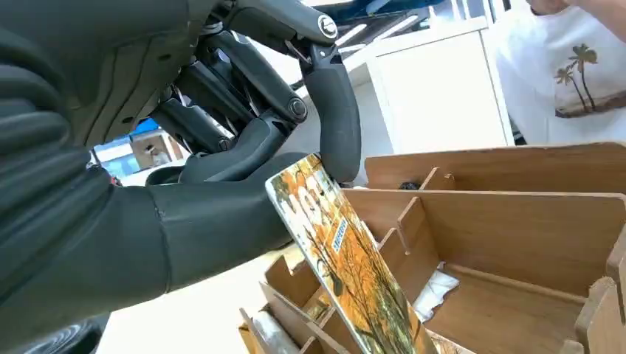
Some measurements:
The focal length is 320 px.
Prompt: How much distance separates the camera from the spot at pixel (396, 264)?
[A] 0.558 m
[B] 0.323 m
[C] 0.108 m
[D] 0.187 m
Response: D

